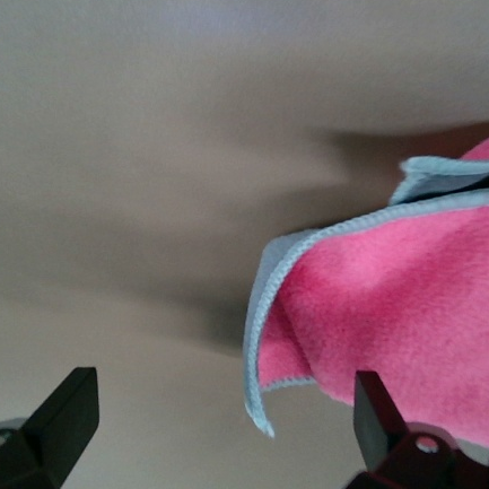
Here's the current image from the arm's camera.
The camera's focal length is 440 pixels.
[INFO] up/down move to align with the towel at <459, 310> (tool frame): up: 1.0 in
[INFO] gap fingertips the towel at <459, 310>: 3.6 in
